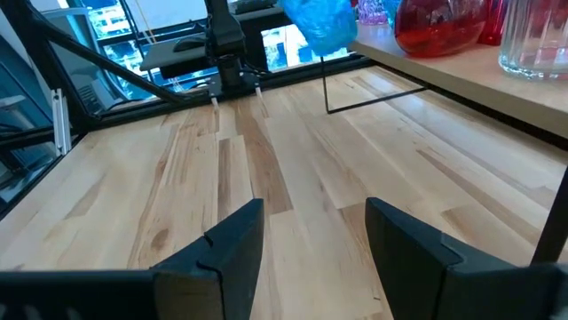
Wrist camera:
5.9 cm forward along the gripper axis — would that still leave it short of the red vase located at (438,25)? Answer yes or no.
yes
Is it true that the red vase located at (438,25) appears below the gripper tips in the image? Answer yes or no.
No.
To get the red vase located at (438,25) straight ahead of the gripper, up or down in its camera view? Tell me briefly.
Up, toward the red vase located at (438,25).
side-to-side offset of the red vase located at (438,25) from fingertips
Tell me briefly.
Maybe 10.0 cm right.
